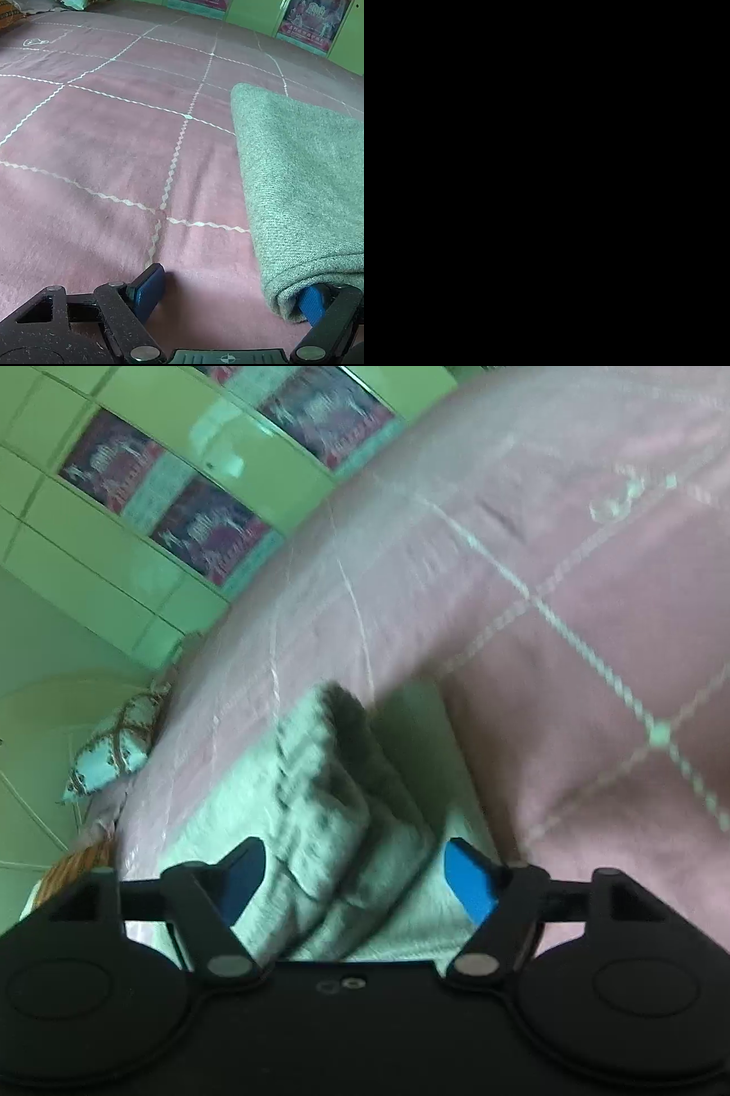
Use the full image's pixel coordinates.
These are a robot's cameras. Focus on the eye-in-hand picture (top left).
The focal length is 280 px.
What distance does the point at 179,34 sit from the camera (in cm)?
62.3

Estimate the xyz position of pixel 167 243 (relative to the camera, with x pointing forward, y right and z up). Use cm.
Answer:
(16.1, -0.9, -3.5)

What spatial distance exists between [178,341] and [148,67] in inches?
15.22

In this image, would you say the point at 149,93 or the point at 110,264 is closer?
the point at 110,264

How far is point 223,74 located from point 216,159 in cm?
27.0

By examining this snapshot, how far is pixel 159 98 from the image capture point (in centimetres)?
31.9

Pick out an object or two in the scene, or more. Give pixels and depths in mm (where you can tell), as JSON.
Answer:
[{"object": "grey pants", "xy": [342, 184]}, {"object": "pink bed", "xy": [84, 139], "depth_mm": 226}]

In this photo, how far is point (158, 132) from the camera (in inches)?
10.10

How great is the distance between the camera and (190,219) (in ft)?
0.589

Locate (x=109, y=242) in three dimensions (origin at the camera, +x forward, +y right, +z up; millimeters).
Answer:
(152, -41, -33)

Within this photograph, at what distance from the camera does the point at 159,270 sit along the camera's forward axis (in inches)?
5.15

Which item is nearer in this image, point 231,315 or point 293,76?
point 231,315

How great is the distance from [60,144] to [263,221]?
0.165 metres

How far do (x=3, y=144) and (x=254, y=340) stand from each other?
0.228m

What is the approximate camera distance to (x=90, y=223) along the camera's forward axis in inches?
6.25

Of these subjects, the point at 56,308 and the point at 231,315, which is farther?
the point at 231,315

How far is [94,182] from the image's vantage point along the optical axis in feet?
0.614

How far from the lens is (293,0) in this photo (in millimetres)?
1495
